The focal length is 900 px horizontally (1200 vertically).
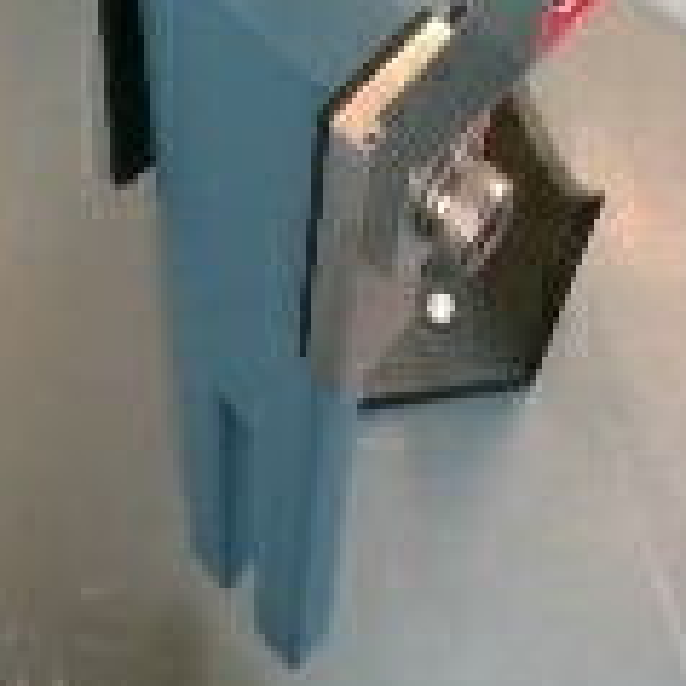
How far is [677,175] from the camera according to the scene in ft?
1.308

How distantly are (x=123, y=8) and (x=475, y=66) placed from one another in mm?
58

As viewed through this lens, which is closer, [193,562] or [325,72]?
[325,72]

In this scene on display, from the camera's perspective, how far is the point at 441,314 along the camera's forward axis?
0.338 m

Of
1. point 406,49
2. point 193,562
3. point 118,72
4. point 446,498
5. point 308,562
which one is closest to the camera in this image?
point 406,49

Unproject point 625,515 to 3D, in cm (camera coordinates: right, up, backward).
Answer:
(9.4, -4.5, -32.1)

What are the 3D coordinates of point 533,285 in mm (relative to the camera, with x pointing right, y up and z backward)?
(63, 14, -318)

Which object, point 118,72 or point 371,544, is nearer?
point 118,72

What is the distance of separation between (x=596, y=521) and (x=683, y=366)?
6.5 cm

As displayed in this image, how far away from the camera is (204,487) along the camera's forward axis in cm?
21.3

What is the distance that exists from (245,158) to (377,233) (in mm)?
29

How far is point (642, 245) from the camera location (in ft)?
1.244

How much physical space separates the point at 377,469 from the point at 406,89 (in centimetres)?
21.3

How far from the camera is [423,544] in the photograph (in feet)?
1.004

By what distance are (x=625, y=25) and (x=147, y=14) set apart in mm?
348

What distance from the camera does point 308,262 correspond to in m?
0.131

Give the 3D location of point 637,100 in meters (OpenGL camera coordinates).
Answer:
(0.125, 0.078, -0.418)

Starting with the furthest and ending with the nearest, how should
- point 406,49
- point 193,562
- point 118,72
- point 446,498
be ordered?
point 446,498, point 193,562, point 118,72, point 406,49

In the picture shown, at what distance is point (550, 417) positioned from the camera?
0.335m

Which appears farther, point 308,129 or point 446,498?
point 446,498

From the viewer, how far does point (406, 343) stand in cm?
33.5

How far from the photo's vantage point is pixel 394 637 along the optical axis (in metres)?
0.290

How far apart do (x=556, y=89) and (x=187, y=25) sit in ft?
1.016
